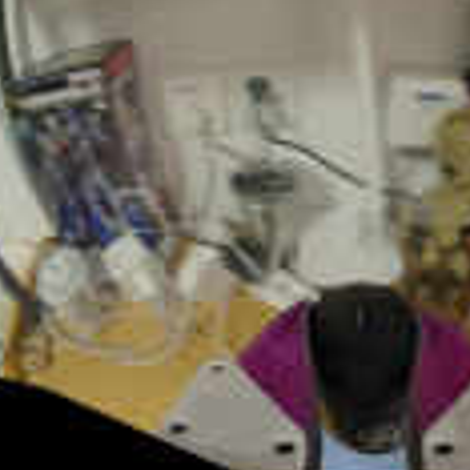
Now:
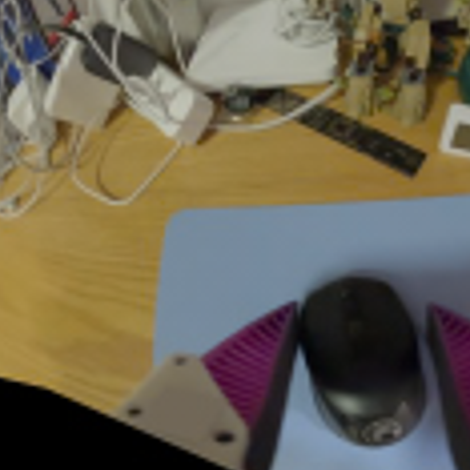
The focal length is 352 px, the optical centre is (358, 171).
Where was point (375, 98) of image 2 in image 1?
[431, 296]
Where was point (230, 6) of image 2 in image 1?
[309, 209]
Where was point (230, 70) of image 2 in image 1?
[332, 273]
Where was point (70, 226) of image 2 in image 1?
hidden
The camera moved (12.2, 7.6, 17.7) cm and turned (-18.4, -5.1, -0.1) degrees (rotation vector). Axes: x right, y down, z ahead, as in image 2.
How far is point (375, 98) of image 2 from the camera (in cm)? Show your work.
Match in image 1: (431, 296)
Lens distortion: too large to triangulate
Estimated depth ≈ 28.1 cm
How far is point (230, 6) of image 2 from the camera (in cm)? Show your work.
Match in image 1: (309, 209)
Lens distortion: too large to triangulate
Estimated depth ≈ 35.8 cm
